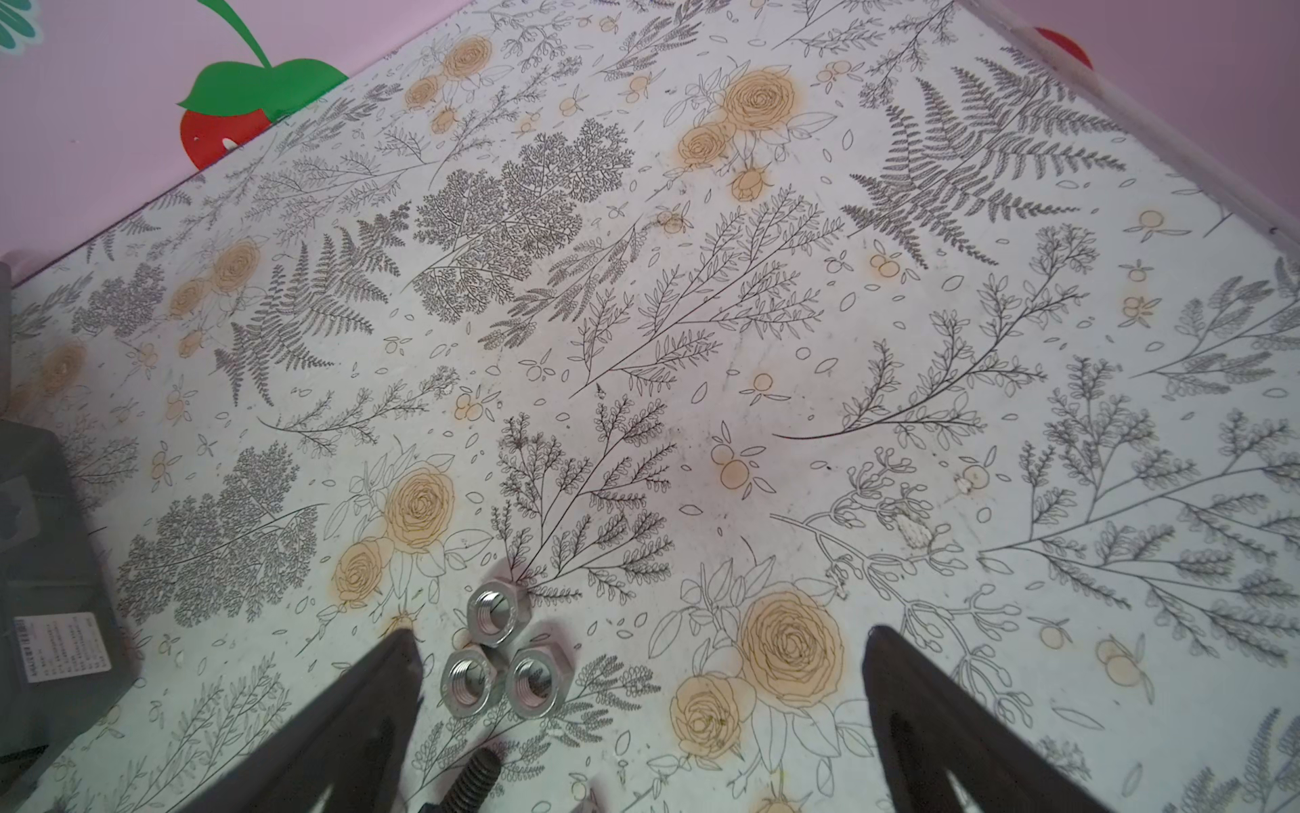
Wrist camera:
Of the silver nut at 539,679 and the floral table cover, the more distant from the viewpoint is the floral table cover.
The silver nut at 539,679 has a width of 2.7 centimeters.
